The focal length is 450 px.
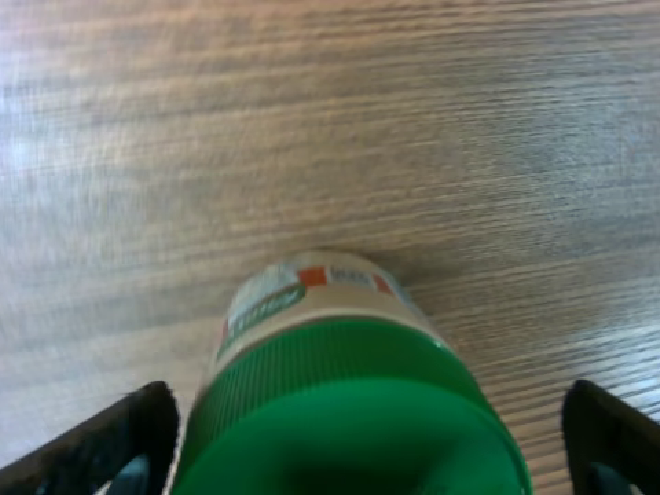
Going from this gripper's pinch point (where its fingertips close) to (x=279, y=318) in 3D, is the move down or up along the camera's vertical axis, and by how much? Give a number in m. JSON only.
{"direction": "up", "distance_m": 0.020}

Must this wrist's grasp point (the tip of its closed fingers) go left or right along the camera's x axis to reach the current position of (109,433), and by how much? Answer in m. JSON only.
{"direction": "left", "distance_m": 0.044}

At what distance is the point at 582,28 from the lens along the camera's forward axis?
139 millimetres

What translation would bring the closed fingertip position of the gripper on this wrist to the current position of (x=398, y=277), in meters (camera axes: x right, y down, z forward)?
(0.016, -0.024, 0.060)

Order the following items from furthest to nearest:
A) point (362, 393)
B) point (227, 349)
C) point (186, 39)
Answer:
1. point (186, 39)
2. point (227, 349)
3. point (362, 393)

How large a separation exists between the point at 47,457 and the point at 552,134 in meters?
0.157

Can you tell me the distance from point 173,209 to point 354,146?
60 millimetres

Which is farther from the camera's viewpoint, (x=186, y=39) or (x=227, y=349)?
(x=186, y=39)

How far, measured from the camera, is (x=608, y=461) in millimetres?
74

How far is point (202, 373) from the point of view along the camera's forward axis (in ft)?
0.517

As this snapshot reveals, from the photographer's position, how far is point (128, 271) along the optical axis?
5.81 inches

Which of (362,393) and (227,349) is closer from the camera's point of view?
(362,393)

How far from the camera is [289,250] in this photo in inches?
5.89

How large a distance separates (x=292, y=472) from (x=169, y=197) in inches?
3.92

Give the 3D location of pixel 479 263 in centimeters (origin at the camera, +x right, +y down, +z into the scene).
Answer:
(5.3, 0.6, 15.6)

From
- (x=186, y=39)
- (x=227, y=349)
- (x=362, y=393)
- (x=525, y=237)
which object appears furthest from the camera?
(x=525, y=237)

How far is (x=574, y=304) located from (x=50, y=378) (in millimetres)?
186

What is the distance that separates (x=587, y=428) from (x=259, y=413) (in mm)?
62

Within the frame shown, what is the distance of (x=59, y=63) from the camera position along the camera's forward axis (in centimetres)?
13.2

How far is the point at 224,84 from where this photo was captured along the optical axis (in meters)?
0.136

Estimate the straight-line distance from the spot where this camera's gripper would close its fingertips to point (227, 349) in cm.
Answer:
3.2

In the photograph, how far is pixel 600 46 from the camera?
14.1cm

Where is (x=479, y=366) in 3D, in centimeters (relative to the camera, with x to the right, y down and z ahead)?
(5.7, 4.5, 16.5)

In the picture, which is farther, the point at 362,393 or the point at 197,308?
the point at 197,308

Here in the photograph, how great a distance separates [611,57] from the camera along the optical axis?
0.142 m

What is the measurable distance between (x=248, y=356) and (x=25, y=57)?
0.369 ft

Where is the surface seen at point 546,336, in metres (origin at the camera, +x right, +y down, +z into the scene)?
(0.084, 0.034, 0.165)
